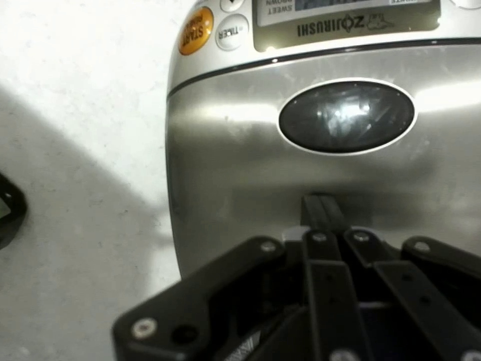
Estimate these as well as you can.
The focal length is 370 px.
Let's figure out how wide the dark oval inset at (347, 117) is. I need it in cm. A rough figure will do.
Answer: 3 centimetres
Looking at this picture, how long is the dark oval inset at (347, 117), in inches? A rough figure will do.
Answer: 2 inches
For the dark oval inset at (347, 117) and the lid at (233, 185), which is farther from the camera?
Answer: The lid
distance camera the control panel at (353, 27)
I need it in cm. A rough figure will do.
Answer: 17 centimetres
